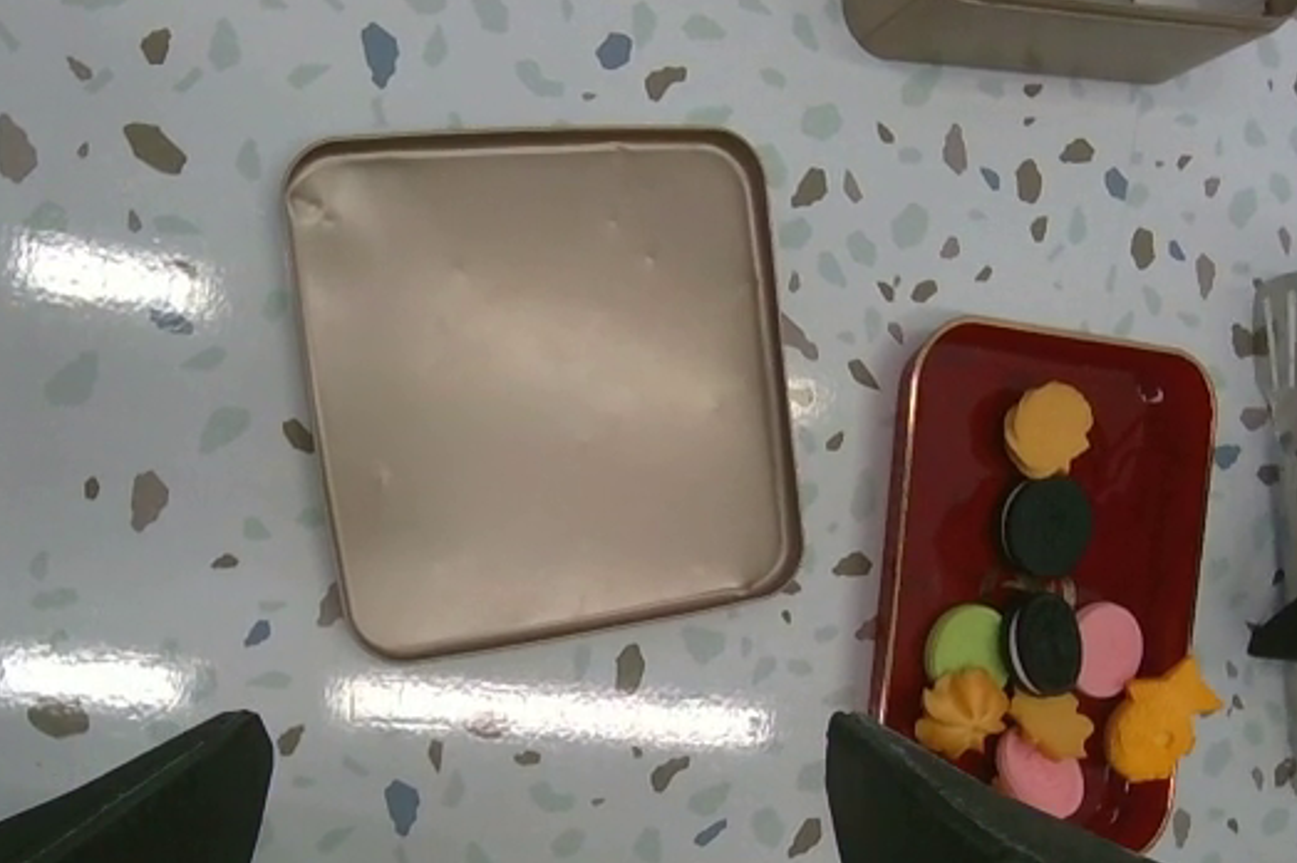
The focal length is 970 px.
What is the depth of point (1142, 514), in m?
0.46
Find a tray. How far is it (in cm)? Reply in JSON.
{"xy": [1166, 462], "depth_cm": 45.5}
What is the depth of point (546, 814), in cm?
38.4
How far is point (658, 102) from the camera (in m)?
0.37
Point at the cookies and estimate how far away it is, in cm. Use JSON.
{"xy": [1047, 641], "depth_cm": 42.5}
